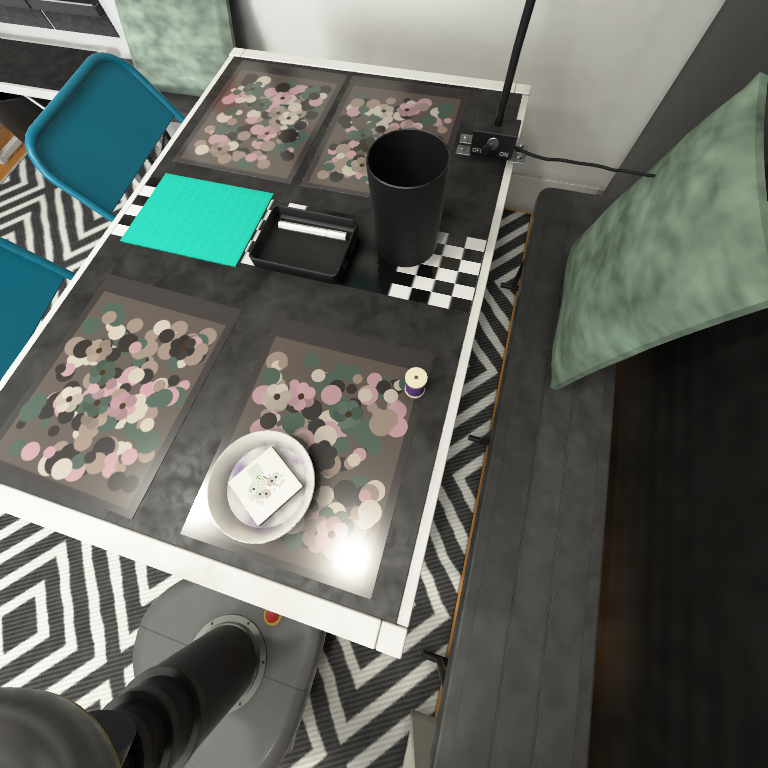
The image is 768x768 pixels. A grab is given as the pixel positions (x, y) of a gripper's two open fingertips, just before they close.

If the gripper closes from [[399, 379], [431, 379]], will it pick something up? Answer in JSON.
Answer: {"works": true}

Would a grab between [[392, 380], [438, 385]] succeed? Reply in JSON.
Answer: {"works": true}

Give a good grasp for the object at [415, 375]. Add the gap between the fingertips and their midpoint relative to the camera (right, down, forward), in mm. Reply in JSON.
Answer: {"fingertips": [[398, 382], [432, 387]], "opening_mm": 51, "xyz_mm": [48, 2, 519]}

